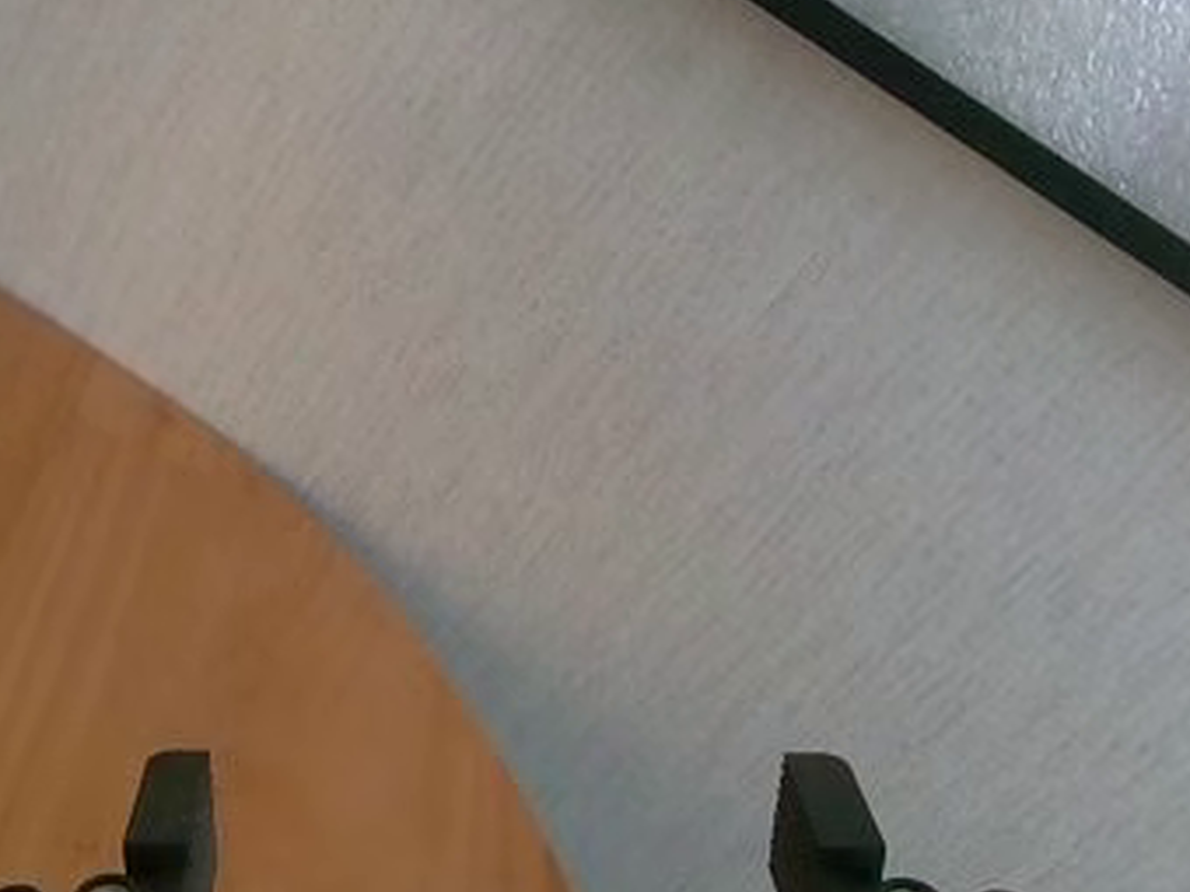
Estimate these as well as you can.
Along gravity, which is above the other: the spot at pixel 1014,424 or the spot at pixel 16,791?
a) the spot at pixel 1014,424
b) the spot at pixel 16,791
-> a) the spot at pixel 1014,424
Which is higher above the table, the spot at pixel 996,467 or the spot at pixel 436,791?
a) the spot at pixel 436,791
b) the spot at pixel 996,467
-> b) the spot at pixel 996,467
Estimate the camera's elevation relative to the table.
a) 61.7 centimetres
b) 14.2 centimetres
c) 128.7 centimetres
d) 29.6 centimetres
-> d) 29.6 centimetres
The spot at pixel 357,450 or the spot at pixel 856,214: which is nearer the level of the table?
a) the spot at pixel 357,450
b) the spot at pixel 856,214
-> a) the spot at pixel 357,450
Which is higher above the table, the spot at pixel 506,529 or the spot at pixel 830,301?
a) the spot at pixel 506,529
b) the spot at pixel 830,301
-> b) the spot at pixel 830,301
